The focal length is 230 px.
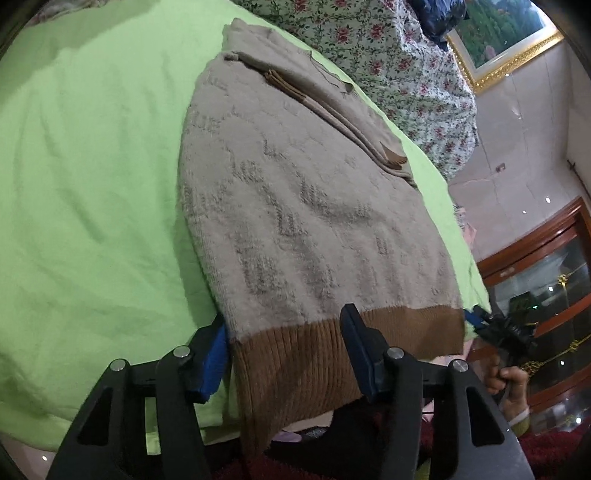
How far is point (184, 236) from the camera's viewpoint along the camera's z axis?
0.12m

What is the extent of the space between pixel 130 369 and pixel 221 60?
296 mm

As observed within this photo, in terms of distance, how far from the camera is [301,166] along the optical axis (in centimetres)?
20.2

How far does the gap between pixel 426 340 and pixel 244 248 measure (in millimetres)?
250

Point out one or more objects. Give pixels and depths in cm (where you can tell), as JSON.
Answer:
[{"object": "bed", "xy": [89, 191]}, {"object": "brown ribbed hem", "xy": [306, 356], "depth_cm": 12.7}, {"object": "beige knitted sweater", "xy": [295, 206], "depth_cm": 17.1}]

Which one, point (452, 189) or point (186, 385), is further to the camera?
point (452, 189)

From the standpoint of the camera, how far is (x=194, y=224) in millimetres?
116

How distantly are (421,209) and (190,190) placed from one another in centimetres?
44.8

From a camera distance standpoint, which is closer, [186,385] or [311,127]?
[186,385]

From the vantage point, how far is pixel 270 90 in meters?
0.24

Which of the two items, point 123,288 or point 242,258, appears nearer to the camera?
point 123,288

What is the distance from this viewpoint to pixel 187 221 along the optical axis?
12.1cm

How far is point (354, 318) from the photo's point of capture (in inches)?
4.06

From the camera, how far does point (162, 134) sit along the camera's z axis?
0.428 ft

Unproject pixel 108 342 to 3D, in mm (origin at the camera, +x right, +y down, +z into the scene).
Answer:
(-83, 45, 71)

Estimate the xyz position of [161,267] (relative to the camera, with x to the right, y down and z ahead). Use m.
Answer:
(-0.067, 0.013, 0.103)

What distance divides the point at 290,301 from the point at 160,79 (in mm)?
218

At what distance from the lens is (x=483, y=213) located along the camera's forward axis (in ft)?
4.77
